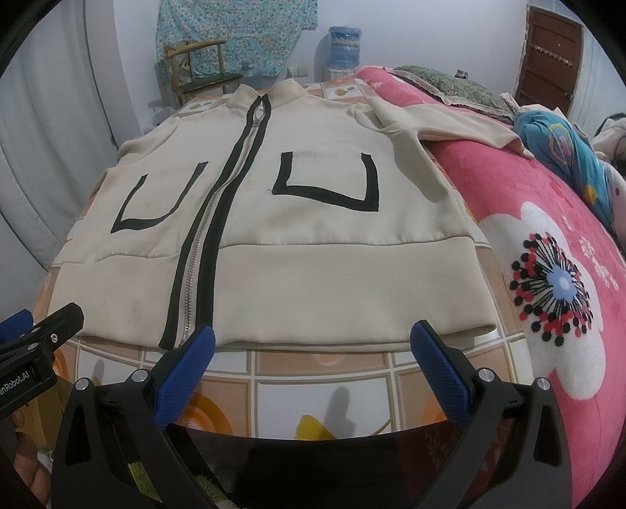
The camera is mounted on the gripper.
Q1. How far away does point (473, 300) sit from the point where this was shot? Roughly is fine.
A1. 15 cm

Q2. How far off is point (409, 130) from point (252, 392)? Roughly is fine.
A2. 35 cm

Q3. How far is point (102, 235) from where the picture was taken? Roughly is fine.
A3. 23 cm

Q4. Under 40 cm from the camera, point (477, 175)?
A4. Yes

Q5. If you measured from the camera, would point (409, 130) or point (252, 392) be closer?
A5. Point (252, 392)

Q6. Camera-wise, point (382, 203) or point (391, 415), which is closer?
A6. Point (391, 415)

